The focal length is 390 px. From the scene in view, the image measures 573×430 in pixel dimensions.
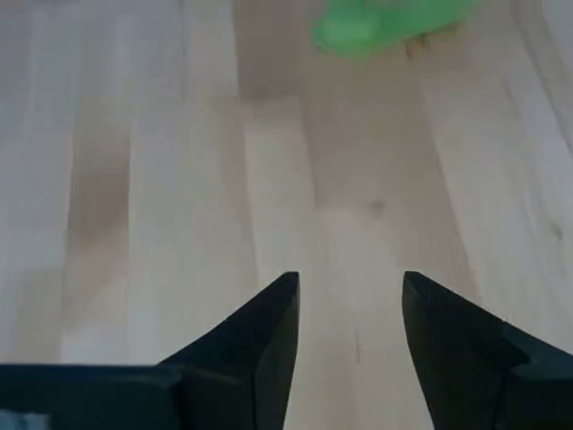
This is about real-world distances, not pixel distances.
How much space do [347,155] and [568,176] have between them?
159 millimetres

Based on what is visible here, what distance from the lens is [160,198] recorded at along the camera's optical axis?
0.978ft

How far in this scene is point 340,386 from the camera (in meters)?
0.238

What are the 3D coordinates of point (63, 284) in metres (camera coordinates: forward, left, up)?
(0.286, 0.159, -0.050)

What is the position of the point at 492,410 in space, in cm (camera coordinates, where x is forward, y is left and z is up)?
(5.9, -3.3, -3.2)

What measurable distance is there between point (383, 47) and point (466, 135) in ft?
0.339

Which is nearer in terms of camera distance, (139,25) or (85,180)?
(85,180)

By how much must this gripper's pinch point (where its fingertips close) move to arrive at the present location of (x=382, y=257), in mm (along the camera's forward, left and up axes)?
(152, -48, -9)

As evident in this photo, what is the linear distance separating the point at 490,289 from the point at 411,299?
18.3 cm

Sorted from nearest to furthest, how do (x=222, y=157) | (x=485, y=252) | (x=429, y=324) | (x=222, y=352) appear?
(x=222, y=352)
(x=429, y=324)
(x=485, y=252)
(x=222, y=157)

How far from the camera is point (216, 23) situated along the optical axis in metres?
0.349

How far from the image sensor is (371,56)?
1.038ft

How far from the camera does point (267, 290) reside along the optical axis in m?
0.092

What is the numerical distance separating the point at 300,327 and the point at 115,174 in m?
0.186

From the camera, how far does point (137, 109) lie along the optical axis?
0.329 m

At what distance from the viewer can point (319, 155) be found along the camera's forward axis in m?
0.292

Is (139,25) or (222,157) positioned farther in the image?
(139,25)

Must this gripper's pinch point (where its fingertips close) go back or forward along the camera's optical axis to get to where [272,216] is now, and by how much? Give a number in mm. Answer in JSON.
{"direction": "forward", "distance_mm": 173}

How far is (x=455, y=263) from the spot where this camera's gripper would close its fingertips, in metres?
0.173

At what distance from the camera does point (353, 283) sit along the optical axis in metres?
0.257

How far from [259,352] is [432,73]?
11.92 inches

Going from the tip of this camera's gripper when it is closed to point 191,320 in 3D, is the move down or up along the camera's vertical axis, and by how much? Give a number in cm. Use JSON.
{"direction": "down", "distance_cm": 5.1}

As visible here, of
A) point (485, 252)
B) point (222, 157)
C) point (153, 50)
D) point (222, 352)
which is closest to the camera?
point (222, 352)

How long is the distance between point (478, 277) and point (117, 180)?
273 millimetres

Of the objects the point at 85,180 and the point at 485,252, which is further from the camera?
the point at 85,180

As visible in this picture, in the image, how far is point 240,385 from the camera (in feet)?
0.172

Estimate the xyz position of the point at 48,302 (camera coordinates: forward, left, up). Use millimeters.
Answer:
(283, 168, -62)
